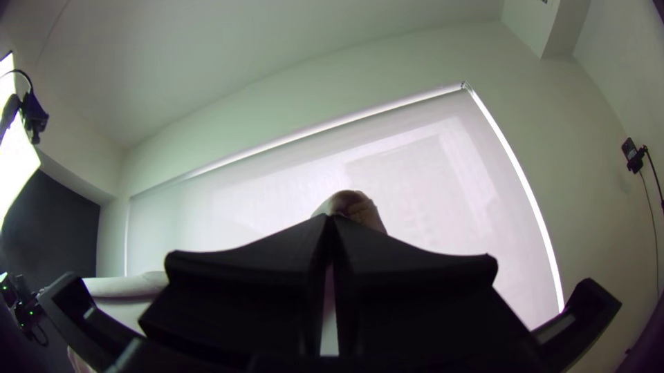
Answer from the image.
the surface at (401, 116) range from camera	0.797 m
Distance (the surface at (316, 70), the surface at (401, 116))	0.425 m
spatial distance the surface at (216, 210) to the surface at (356, 108)	0.644 m
the surface at (473, 61)/the surface at (519, 152) farther from lens	the surface at (473, 61)
depth reading for the surface at (216, 210)	0.802 m
